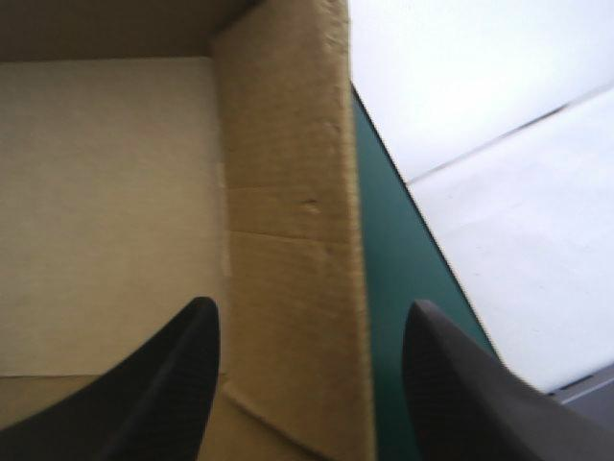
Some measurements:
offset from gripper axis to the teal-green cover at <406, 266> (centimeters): right by 5.8 / down by 5.9
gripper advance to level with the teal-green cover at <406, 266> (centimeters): 14.9
